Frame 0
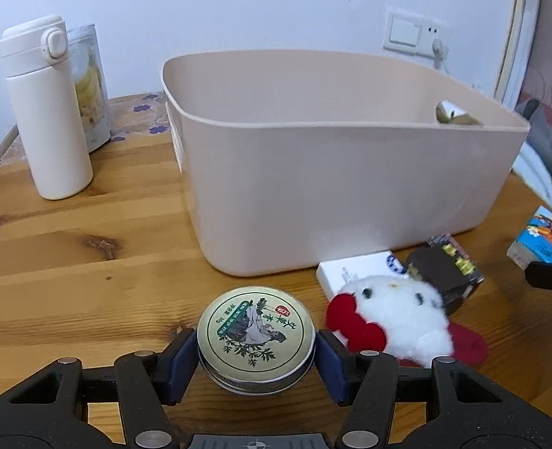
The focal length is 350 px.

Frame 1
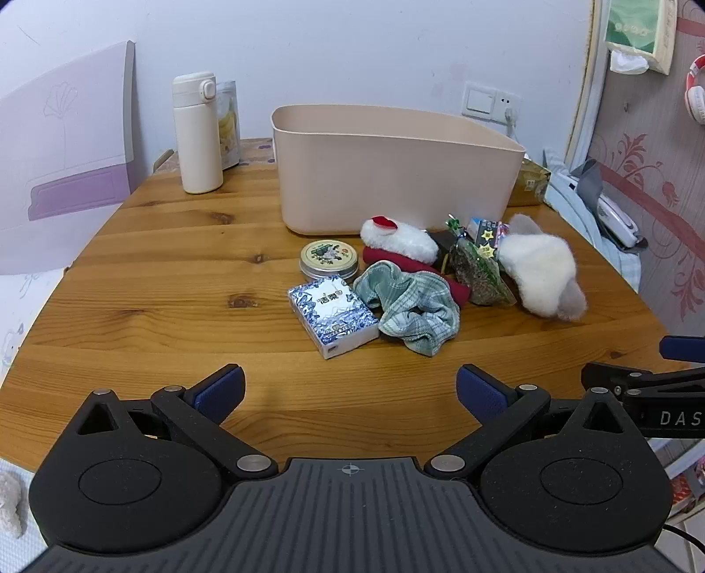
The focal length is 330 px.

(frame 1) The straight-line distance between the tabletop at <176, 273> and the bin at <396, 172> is 23.9 cm.
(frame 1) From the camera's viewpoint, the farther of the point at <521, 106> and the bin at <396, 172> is the point at <521, 106>.
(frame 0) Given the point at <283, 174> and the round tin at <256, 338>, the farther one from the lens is the point at <283, 174>.
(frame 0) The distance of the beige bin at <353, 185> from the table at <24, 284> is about 25.0 cm.
